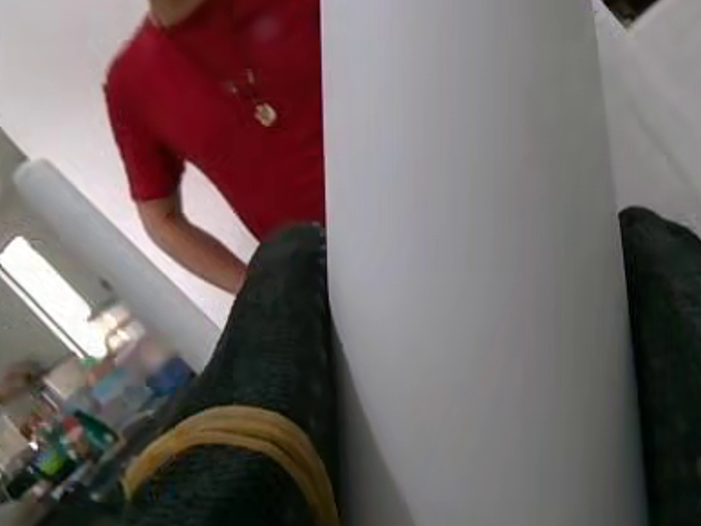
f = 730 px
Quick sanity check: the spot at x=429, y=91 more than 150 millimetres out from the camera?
No
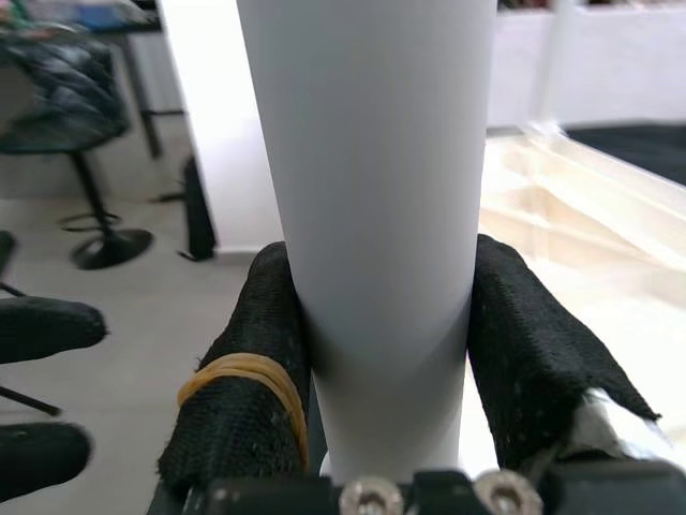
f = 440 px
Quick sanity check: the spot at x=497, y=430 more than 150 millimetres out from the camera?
No
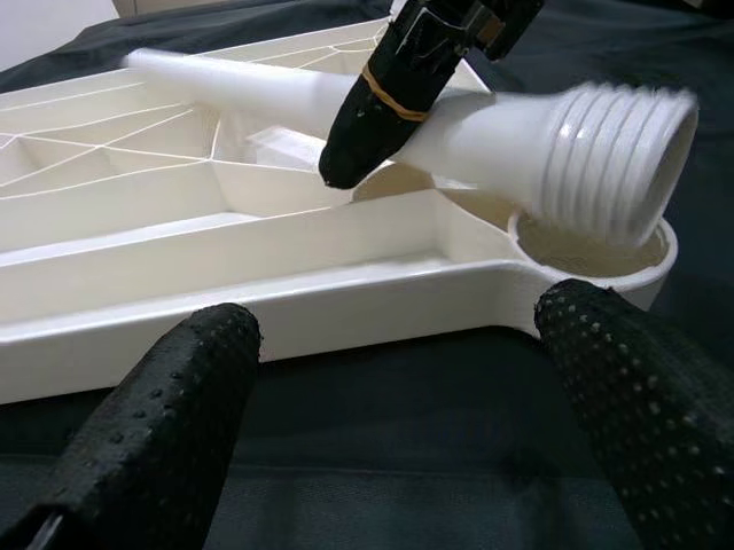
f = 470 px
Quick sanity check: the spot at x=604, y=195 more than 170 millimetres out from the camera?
No
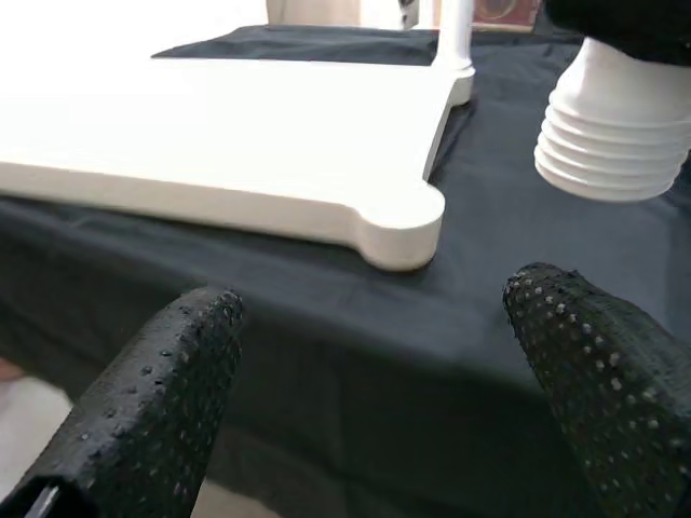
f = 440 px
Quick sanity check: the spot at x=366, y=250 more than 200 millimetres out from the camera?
Yes
